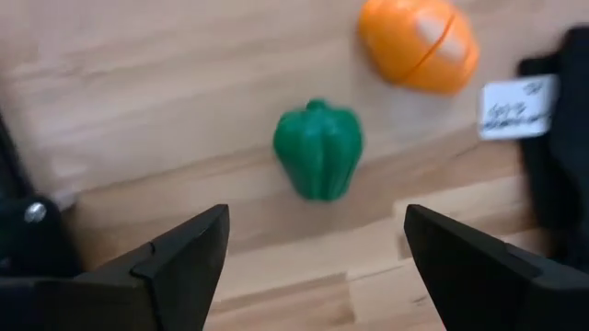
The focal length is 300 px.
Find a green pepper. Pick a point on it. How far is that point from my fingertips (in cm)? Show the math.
Where the fingertips would meet: pixel (323, 220), depth ≈ 11.0 cm
Green pepper: pixel (318, 158), depth ≈ 15.1 cm
Forward = object depth - fingertip depth = 15.1 - 11.0 = 4.1 cm
Right of the fingertips ≈ 0.1 cm
Down from the fingertips ≈ -2.4 cm
Straight-line distance = sqrt(forward^2 + right^2 + down^2) = sqrt(4.1^2 + 0.1^2 + (-2.4)^2) = 4.8 cm
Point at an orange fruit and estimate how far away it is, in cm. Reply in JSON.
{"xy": [419, 43], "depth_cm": 15.0}
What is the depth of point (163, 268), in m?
0.06
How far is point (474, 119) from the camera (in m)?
0.19
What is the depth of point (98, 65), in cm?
17.4
